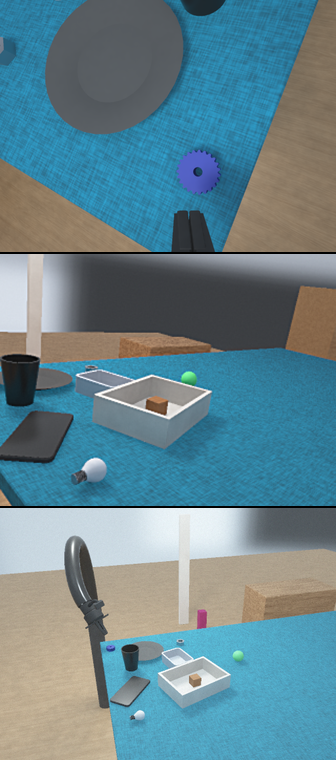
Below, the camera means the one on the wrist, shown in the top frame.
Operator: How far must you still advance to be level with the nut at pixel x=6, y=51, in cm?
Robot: Something like 20.1 cm.
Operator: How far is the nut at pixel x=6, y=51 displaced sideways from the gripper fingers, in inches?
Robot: From here, 8.6 in to the left.
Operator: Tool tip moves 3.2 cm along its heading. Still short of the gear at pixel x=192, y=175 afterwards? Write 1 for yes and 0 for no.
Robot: 1
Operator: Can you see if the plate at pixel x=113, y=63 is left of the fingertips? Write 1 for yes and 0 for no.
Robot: 1
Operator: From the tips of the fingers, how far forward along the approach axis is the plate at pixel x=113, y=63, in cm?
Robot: Estimated 15.4 cm.
